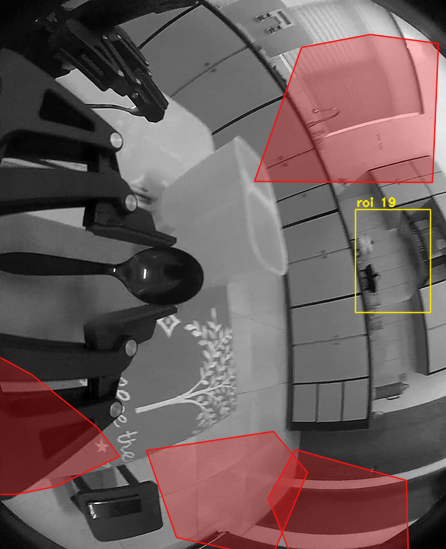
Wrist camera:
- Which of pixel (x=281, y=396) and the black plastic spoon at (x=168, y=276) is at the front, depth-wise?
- the black plastic spoon at (x=168, y=276)
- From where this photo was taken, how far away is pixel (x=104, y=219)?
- 6.5 cm
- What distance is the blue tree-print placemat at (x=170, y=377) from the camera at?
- 20.4 cm
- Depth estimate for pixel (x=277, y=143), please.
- 130.6 cm
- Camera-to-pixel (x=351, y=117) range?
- 134.3 cm
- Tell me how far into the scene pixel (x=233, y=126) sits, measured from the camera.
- 123.2 cm
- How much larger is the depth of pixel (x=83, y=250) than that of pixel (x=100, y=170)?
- 9.7 cm
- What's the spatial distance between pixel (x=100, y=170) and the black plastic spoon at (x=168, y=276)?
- 6.7 cm
